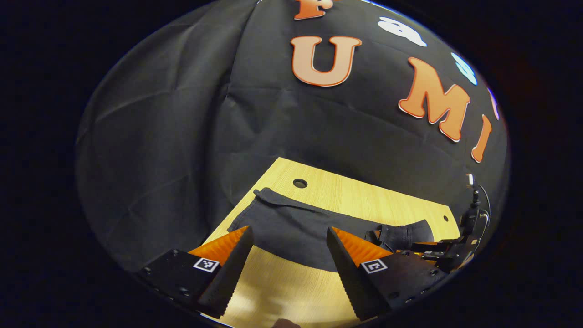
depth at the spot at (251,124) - 65.0 centimeters
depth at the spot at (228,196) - 83.0 centimeters
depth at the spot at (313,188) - 53.6 centimeters
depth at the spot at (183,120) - 43.0 centimeters
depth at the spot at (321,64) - 40.4 centimeters
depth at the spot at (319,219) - 40.5 centimeters
